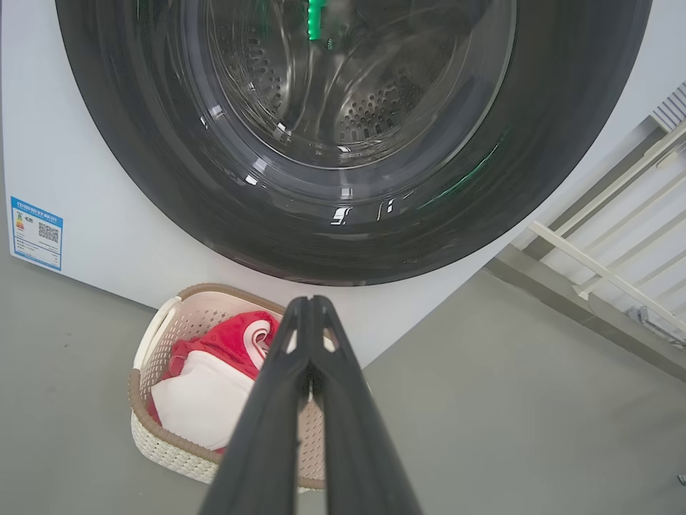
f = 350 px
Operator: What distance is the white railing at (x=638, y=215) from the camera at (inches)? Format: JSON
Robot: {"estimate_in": 54.2}
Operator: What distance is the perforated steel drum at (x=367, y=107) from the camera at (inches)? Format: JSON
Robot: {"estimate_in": 14.7}
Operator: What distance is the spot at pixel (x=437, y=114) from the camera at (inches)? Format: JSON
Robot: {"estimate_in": 14.3}
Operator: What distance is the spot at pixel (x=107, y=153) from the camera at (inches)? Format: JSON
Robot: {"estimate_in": 14.4}
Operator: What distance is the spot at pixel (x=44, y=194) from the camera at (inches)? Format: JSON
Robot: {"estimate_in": 15.8}
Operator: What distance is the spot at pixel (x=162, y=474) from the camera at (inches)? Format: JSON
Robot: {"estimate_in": 16.2}
